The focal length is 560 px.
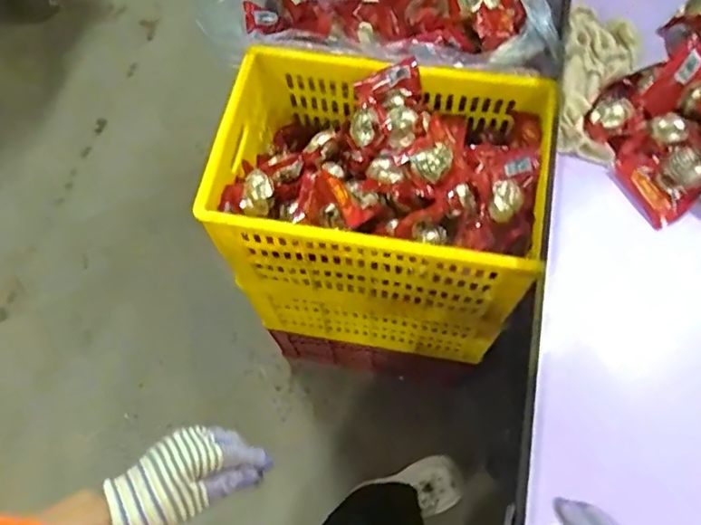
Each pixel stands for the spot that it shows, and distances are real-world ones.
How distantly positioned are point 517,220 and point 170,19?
1401 mm

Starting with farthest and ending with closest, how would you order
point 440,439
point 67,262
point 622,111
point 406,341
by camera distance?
point 67,262 → point 440,439 → point 406,341 → point 622,111

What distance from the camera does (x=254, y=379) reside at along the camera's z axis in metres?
1.434

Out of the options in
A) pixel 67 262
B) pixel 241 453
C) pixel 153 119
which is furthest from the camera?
pixel 153 119

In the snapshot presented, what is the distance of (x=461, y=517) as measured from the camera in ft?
4.300

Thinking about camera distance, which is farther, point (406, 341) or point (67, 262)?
point (67, 262)

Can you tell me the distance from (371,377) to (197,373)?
1.495 feet

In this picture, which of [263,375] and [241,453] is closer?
[241,453]

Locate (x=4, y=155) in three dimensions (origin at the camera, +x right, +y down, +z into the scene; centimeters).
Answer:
(-98.2, -30.4, 158.9)

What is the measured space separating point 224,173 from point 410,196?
262 mm

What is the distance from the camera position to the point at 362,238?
28.86 inches

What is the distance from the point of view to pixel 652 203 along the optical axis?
0.682m

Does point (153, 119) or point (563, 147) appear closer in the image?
point (563, 147)

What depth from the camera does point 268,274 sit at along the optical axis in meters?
0.904

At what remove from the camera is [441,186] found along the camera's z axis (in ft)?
2.456

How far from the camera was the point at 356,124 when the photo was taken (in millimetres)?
772

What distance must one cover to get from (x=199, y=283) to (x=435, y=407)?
68.5 centimetres

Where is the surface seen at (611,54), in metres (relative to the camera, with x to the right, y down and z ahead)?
(0.346, -0.275, 0.743)

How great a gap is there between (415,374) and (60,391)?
2.909 ft

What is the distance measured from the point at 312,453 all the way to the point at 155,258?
0.666 m

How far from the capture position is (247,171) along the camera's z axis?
2.696 ft

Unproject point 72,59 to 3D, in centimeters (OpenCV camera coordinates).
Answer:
(-82.3, -60.3, 166.2)

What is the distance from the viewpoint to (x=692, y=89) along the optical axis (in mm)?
702
